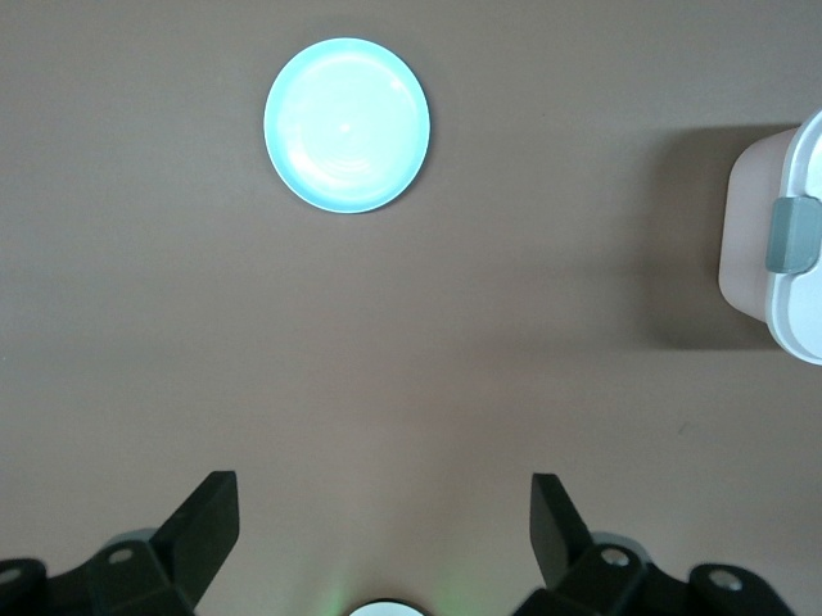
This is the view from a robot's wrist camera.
Q1. How wide must the gripper open to fit around the blue plate located at (x=347, y=122)?
A1. Approximately 18.5 centimeters.

